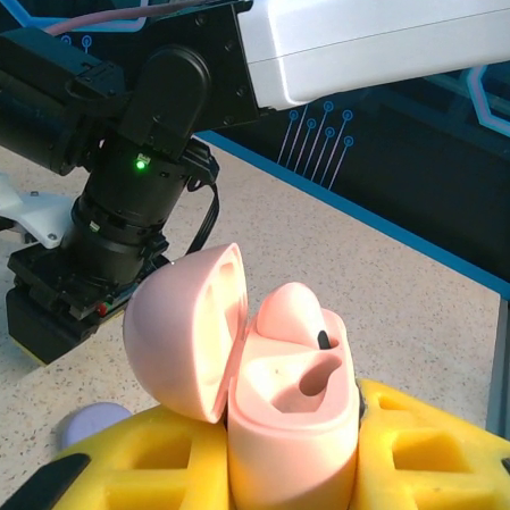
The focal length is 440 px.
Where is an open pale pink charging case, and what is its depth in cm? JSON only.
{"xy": [290, 399], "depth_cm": 7.2}
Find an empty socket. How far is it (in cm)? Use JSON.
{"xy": [320, 377], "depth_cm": 7.7}
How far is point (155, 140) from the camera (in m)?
0.239
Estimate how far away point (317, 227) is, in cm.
66.4
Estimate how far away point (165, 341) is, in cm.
6.2
